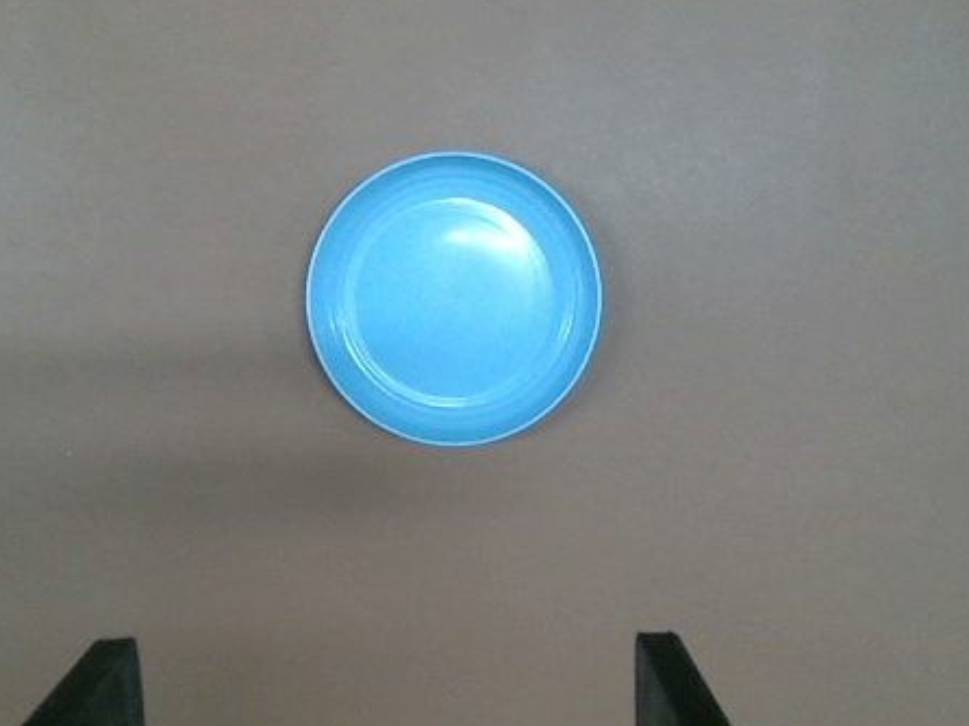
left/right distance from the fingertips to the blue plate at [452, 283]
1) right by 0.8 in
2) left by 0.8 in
1)
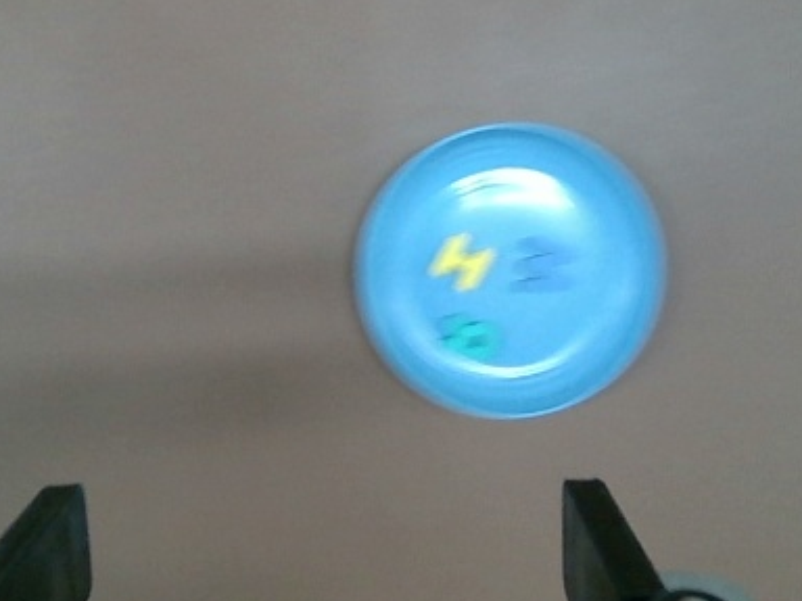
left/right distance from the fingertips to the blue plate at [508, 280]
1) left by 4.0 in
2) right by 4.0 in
2)
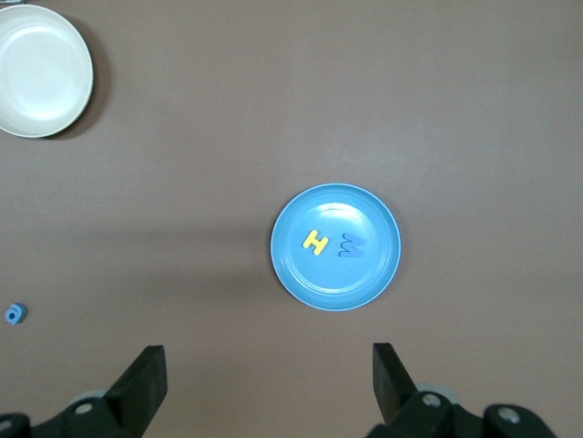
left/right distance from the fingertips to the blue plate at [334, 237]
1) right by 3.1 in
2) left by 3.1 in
1)
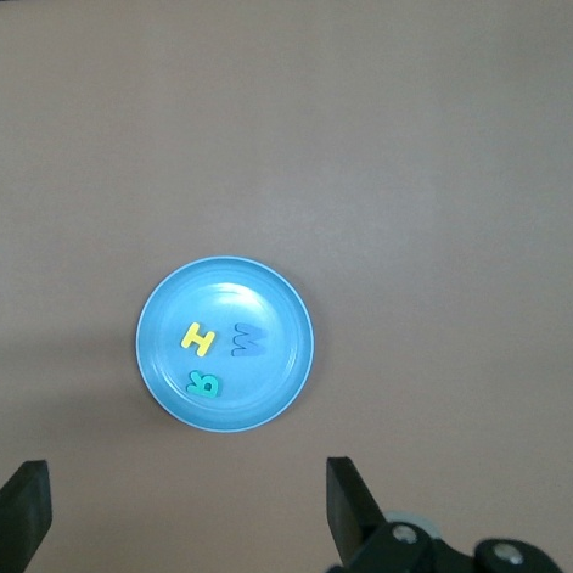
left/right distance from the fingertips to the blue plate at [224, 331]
Right by 0.7 in
